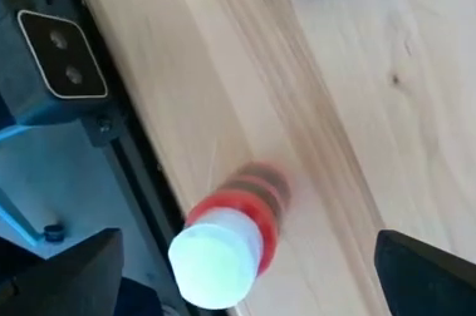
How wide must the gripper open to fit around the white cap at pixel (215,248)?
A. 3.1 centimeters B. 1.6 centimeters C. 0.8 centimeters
A
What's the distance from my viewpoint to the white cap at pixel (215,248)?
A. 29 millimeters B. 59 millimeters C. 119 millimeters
C
